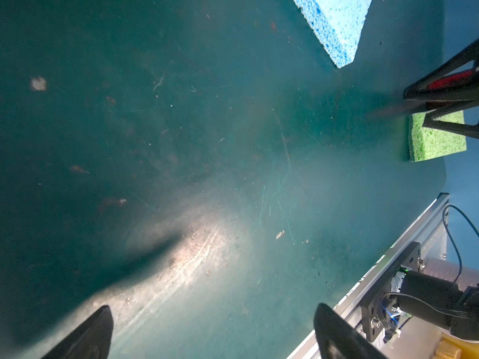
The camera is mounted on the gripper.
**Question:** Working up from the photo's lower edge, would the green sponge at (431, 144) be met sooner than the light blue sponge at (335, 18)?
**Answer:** yes

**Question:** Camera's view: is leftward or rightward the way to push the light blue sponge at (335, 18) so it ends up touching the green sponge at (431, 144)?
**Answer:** rightward

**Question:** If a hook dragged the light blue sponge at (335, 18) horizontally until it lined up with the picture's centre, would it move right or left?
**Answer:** left

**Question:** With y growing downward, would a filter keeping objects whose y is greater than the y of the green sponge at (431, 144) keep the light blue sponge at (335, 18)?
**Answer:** no

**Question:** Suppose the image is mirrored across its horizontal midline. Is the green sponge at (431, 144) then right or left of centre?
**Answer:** right

